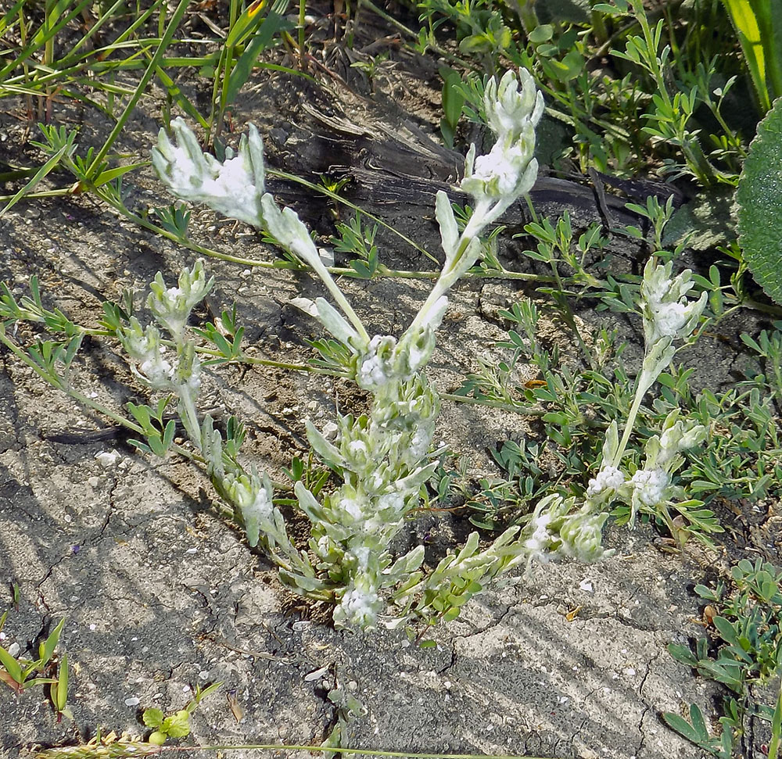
> Am I right that the green seedling near [174, 719] is wider than 20mm? (Y/N)
N
> The woolly flower cluster near [509, 142], length end to end? [mm] Leave out the unit.
23
> Before I go further, how long is the green seedling near [174, 719]? [mm] Leave out the unit.
20
